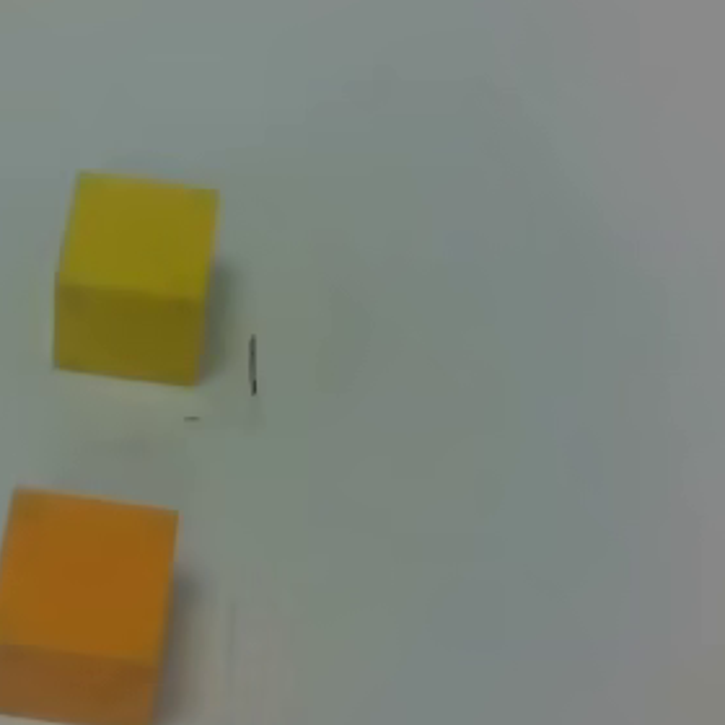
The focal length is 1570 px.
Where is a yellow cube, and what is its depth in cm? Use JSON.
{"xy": [138, 273], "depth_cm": 42.4}
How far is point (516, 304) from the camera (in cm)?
48.2
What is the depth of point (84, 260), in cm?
42.5
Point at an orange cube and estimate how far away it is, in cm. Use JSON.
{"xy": [81, 607], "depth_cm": 36.3}
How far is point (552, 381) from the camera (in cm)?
46.5
